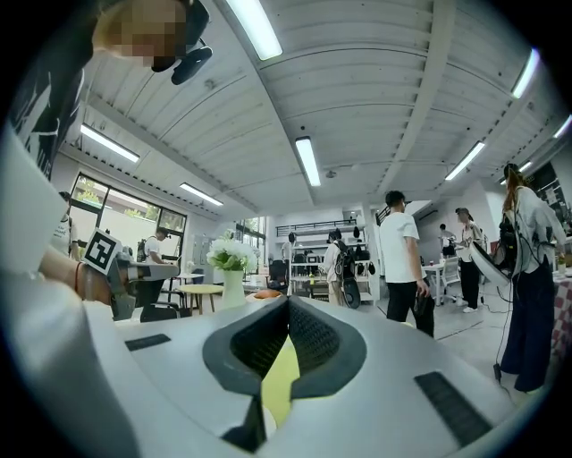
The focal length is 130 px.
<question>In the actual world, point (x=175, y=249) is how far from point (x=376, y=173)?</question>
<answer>5.9m</answer>
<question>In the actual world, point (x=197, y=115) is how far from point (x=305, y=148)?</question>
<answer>1.6m</answer>
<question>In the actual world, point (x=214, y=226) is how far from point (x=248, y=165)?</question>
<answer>3.1m</answer>
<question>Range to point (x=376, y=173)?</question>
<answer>2.6m</answer>
